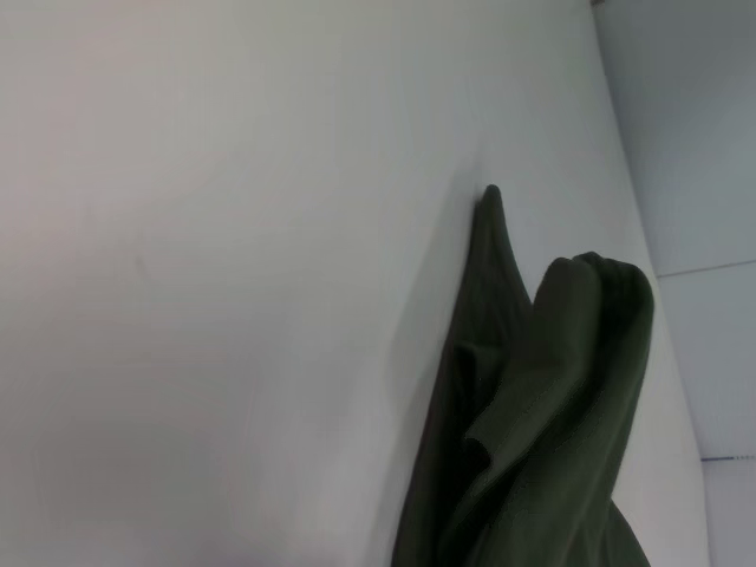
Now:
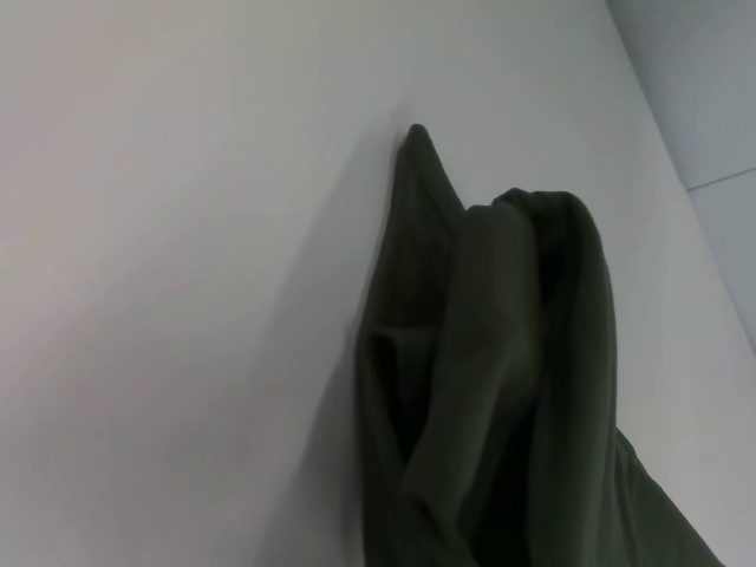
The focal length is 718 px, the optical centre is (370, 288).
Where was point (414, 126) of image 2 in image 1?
[490, 186]
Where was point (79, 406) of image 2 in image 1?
[300, 362]
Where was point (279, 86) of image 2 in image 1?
[410, 141]
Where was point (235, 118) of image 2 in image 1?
[386, 163]
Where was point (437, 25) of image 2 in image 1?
[503, 103]
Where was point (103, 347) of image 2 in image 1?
[313, 322]
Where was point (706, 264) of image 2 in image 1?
[664, 345]
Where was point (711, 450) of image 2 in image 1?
[655, 513]
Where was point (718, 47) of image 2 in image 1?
[705, 154]
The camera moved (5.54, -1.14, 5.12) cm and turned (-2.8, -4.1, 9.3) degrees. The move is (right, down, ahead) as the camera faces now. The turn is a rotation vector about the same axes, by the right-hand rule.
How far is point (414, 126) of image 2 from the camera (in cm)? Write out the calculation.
In image 1: (490, 186)
Lens distortion: small
Without the rotation = (490, 186) rotated by (2.8, 4.1, -9.3) degrees = (523, 126)
Parallax in x = 523 - 414 = 109 px
Pixels from centre = 523 - 370 = 153 px
Depth = (focal length * move right - pixels from centre * move ahead) / parallax = (718 * 5.54 - 153 * 5.12) / 109 = (3977.72 - 783.36) / 109 = 3194.36 / 109 = 29.3 cm
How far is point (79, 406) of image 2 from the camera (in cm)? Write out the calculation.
In image 1: (300, 362)
Lens distortion: small
Without the rotation = (300, 362) rotated by (2.8, 4.1, -9.3) degrees = (361, 333)
Parallax in x = 361 - 79 = 282 px
Pixels from centre = 361 - 370 = -9 px
Depth = (focal length * move right - pixels from centre * move ahead) / parallax = (718 * 5.54 - (-9) * 5.12) / 282 = (3977.72 - (-46.08)) / 282 = 4023.8 / 282 = 14.3 cm
